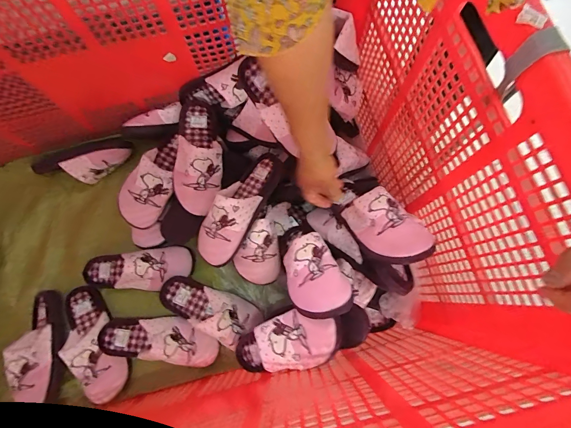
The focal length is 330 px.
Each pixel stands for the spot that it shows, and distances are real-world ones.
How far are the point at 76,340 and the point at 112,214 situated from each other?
0.948 ft

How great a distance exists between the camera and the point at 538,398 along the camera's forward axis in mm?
267

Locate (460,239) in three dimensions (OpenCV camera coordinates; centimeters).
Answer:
(26.1, 3.8, 48.6)

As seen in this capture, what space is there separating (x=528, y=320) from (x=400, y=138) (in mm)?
348

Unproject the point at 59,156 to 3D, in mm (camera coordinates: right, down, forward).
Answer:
(-549, -140, 789)

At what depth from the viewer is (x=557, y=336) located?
36.5cm

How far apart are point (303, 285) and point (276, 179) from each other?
0.727 ft

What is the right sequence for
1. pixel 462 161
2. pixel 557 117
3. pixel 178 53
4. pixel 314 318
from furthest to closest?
pixel 178 53 > pixel 314 318 > pixel 462 161 > pixel 557 117

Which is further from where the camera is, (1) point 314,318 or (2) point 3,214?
(2) point 3,214

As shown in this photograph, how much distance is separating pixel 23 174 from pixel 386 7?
0.86 meters

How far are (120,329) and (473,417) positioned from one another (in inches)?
25.61

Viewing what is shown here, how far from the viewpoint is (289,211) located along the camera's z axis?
74.8 centimetres

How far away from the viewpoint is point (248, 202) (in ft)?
2.00

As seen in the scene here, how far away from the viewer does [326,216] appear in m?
0.67

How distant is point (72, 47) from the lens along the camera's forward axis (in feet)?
1.86

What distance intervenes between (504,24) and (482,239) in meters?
0.26

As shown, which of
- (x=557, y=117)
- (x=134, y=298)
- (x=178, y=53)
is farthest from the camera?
(x=134, y=298)

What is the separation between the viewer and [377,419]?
306 mm

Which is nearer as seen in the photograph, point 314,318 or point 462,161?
point 462,161

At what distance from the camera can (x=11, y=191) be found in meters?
0.77

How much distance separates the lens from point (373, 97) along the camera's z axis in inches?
26.27

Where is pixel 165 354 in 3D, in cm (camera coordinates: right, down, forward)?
(-23.3, 27.3, 63.4)

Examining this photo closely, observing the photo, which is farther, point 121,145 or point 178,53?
point 121,145
